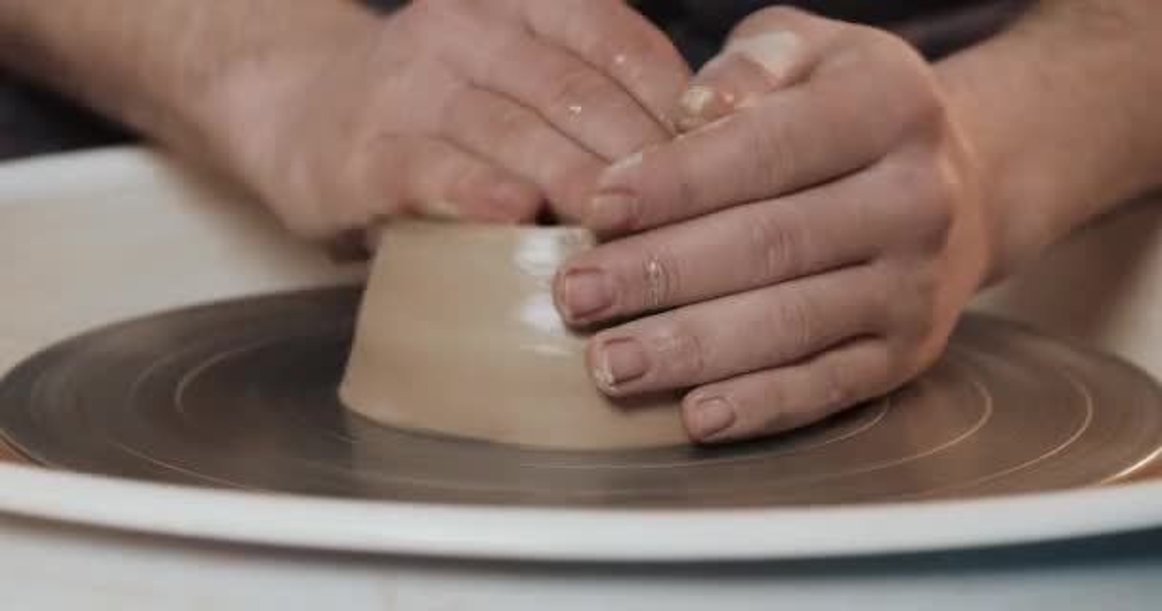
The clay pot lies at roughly 584 millimeters from the camera.
